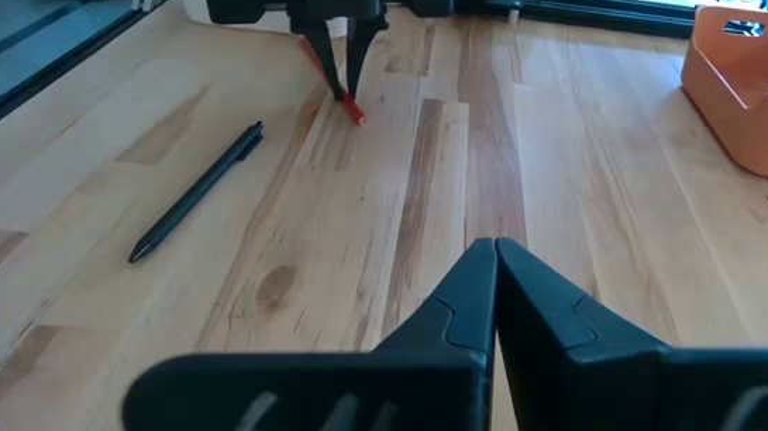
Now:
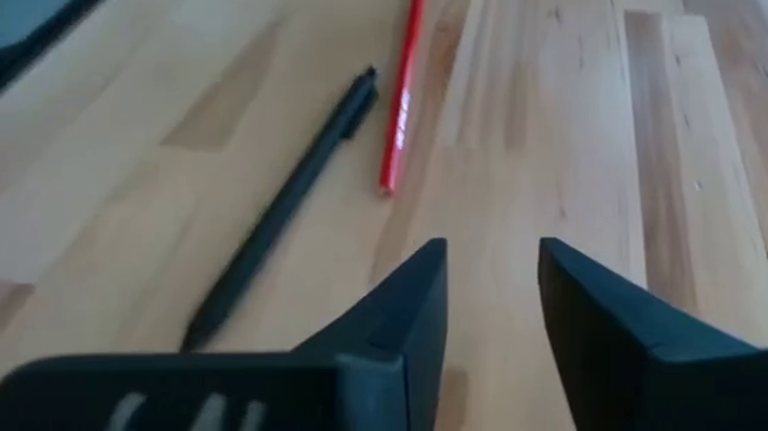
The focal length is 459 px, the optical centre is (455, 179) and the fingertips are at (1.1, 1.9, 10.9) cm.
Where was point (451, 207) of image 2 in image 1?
[299, 195]
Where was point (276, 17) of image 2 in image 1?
[201, 89]
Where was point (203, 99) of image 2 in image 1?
[146, 135]
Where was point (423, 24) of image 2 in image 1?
[297, 99]
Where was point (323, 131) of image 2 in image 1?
[225, 155]
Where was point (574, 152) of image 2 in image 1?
[375, 170]
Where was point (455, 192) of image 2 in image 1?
[302, 188]
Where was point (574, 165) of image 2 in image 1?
[373, 176]
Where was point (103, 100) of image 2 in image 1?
[73, 131]
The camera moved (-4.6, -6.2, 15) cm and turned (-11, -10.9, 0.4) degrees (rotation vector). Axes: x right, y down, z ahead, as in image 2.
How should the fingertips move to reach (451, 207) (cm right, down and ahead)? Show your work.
In image 1: (299, 195)
Lens distortion: small
Corrected for the turn = (299, 195) rotated by (11, 10.9, -0.4) degrees = (390, 108)
Parallax in y = 108 - 207 = -99 px
Pixels from centre = 108 - 179 = -71 px
Depth = (focal length × move down - pixels from centre × move ahead) / parallax = (459 × (-6.2) - (-71) × 15) / (-99) = (-2845.8 - (-1065)) / (-99) = -1780.8 / (-99) = 18.0 cm
Right of the camera = (x - centre x) × depth / focal length = (451 - 455) × 18.0 / 459 = -0.2 cm
Down from the camera = (y - centre y) × depth / focal length = (207 - 179) × 18.0 / 459 = 1.1 cm
Offset = (right, down, depth) - fingertips = (-0.2, 1.1, 18.0) - (1.1, 1.9, 10.9) = (-1.3, -0.8, 7.1) cm
Is that point where the fingertips would close? no
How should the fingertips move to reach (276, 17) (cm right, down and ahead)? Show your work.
In image 1: (201, 89)
Lens distortion: small, but the parallax is too slight for a reliable depth
Depth ≈ 26.2 cm
Right of the camera = (x - centre x) × depth / focal length = (276 - 455) × 26.2 / 459 = -10.2 cm
Down from the camera = (y - centre y) × depth / focal length = (17 - 179) × 26.2 / 459 = -9.2 cm
Offset = (right, down, depth) - fingertips = (-10.2, -9.2, 26.2) - (1.1, 1.9, 10.9) = (-11.3, -11.1, 15.3) cm
Is that point where the fingertips would close? no
